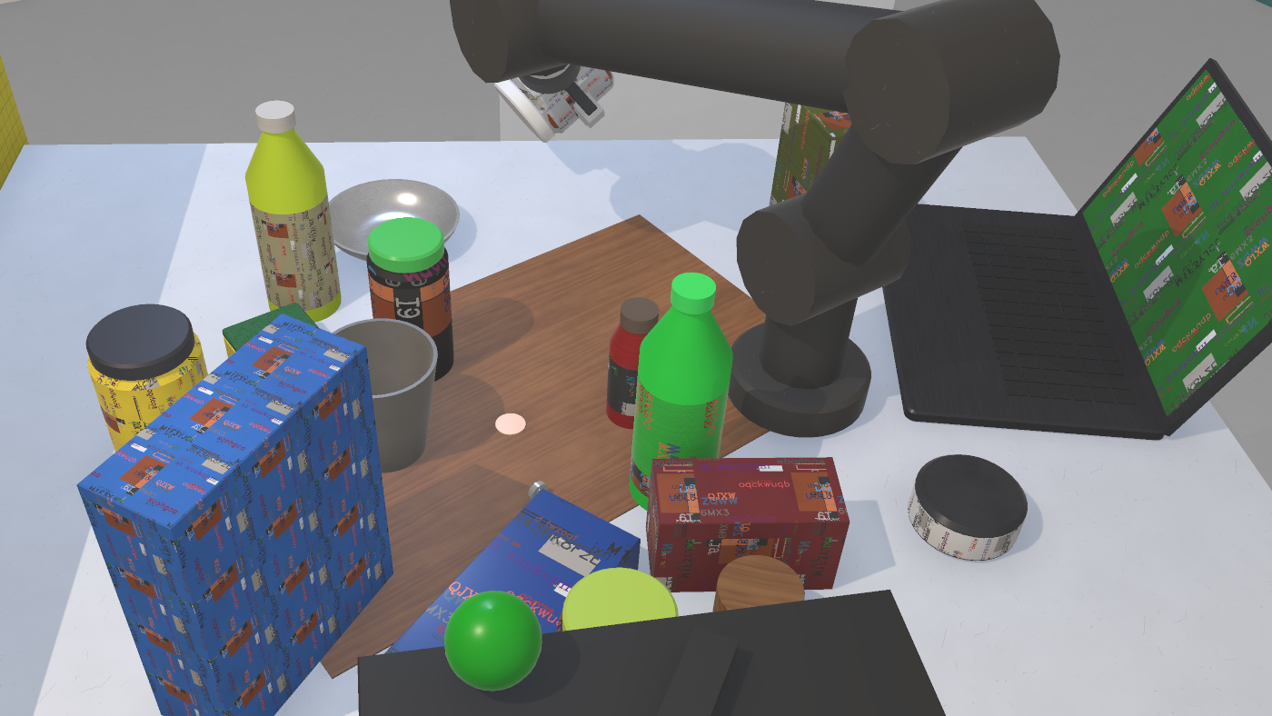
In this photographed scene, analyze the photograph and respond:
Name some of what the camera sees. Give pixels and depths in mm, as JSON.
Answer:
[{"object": "bowl", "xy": [384, 205], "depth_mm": 1185}, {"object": "box", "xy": [247, 522], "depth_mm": 657}]

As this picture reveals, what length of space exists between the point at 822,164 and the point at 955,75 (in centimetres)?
34.9

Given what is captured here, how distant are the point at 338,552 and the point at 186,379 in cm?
18.7

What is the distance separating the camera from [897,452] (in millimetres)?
976

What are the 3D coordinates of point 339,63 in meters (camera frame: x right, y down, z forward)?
(-0.774, -0.770, 3.089)

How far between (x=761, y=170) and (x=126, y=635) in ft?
2.612

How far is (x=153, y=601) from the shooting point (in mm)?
657

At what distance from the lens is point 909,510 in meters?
0.918

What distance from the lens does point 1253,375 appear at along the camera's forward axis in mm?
2335

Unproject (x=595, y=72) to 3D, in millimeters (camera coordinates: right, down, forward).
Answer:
(-40, -281, 1165)

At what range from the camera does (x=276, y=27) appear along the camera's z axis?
3.220 meters

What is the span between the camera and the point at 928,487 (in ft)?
2.950

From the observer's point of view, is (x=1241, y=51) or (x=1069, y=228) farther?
(x=1241, y=51)

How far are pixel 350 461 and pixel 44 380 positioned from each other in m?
0.400

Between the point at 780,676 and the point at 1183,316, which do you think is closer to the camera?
the point at 780,676

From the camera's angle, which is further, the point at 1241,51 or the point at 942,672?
the point at 1241,51

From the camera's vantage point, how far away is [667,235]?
119.0 cm

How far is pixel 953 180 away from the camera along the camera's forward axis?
1.304 metres
